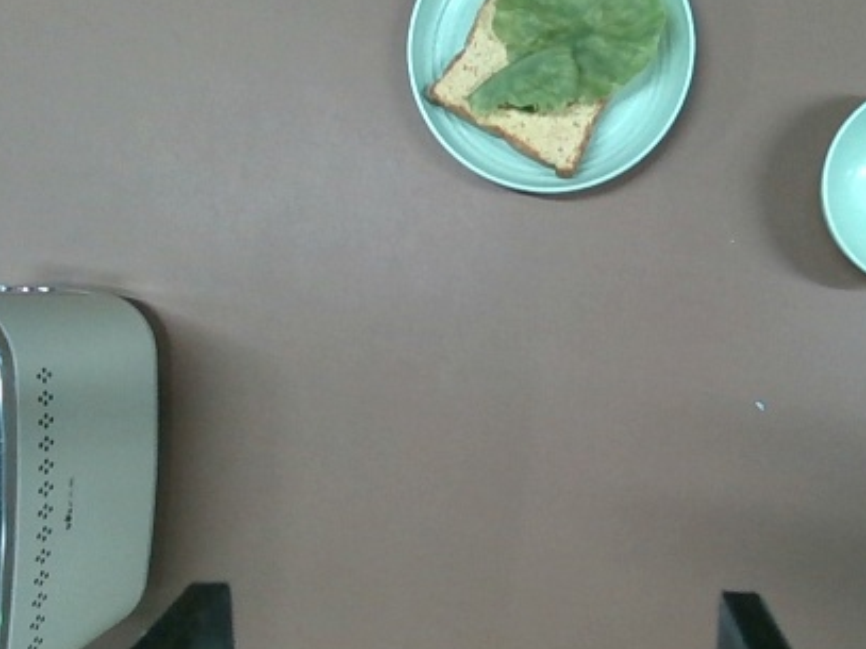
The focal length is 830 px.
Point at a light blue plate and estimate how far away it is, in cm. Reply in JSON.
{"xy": [645, 107], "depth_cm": 57.8}
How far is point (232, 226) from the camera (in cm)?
61.0
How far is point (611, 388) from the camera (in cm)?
59.5
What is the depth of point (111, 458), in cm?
54.3
